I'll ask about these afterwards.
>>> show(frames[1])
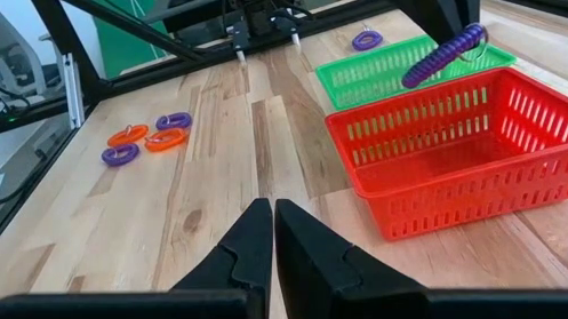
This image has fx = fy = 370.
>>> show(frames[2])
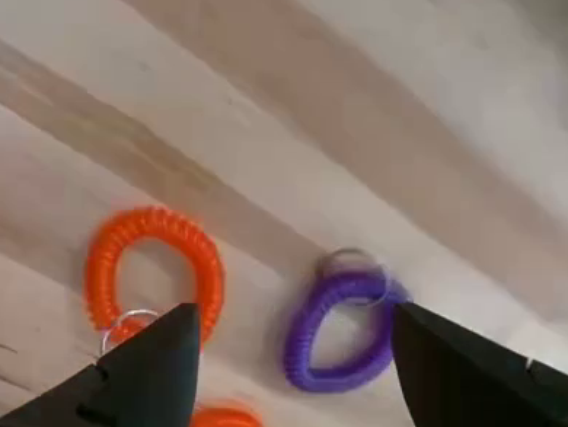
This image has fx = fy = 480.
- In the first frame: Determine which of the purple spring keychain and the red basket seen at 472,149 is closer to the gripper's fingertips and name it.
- the red basket
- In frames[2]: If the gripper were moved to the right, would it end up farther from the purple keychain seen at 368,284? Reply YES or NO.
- NO
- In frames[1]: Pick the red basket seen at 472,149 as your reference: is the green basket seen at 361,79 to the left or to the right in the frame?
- left
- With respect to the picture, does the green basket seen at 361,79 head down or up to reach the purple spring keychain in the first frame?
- down
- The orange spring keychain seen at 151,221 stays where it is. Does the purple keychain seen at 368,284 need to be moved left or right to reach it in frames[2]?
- left
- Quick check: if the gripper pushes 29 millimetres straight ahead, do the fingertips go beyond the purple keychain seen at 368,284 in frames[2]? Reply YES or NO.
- NO
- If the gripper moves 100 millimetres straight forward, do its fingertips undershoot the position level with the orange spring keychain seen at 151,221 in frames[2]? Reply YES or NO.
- NO
